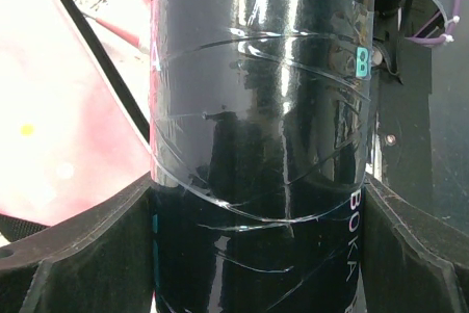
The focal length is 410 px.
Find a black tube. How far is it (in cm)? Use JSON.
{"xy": [261, 21], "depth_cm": 9.2}
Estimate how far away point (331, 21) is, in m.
0.096
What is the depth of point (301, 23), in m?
0.093
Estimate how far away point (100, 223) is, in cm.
9.7
